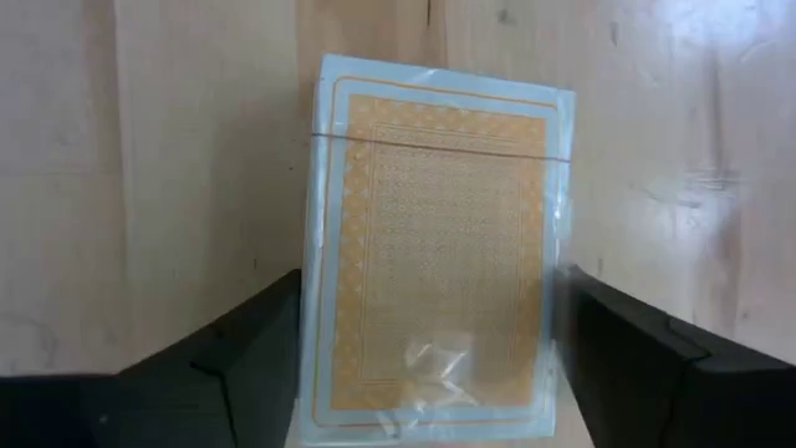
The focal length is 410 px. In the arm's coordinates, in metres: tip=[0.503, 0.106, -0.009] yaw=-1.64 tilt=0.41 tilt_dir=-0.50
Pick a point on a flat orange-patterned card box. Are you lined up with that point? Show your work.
Flat orange-patterned card box: at (428, 243)
Where the gripper would land: (434, 288)
Offset right in the picture ≈ -0.009 m
Offset up in the picture ≈ 0.013 m
Picture right, in the arm's axes = (cos(yaw), sin(yaw)) = (cos(-1.64), sin(-1.64)) = (-0.069, -0.998)
Picture up, in the arm's axes = (-sin(yaw), cos(yaw)) = (0.998, -0.069)
Move = offset right × picture right + offset up × picture up = -0.009 × (-0.069, -0.998) + 0.013 × (0.998, -0.069) = (0.014, 0.008) m
New position = tip + move = (0.503, 0.106) + (0.014, 0.008) = (0.517, 0.114) m
Length of the move = √(0.014² + 0.008²) = 0.016 m
Lined up (within 0.02 m)? 0.016 < 0.02, so yes
